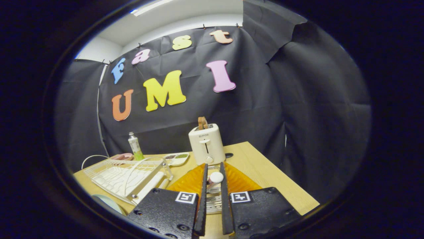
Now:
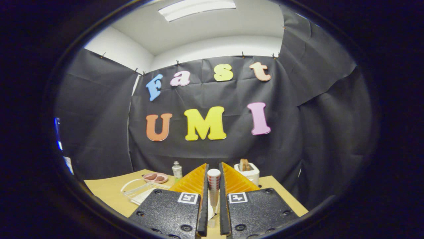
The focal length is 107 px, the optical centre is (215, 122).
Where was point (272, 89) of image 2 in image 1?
[235, 49]
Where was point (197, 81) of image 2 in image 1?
[156, 55]
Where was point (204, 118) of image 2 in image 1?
[161, 84]
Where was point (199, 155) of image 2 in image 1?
[161, 125]
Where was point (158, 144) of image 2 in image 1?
[123, 123]
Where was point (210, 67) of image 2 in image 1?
[169, 41]
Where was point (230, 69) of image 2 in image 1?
[189, 39]
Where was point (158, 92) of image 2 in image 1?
[121, 73]
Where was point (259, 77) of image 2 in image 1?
[219, 41]
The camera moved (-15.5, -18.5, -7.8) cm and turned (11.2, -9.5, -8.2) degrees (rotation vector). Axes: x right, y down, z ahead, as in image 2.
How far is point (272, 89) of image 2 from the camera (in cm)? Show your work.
Match in image 1: (235, 49)
Lens distortion: too large to triangulate
Estimated depth ≈ 84.2 cm
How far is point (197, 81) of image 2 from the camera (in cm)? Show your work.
Match in image 1: (156, 55)
Lens distortion: too large to triangulate
Estimated depth ≈ 98.0 cm
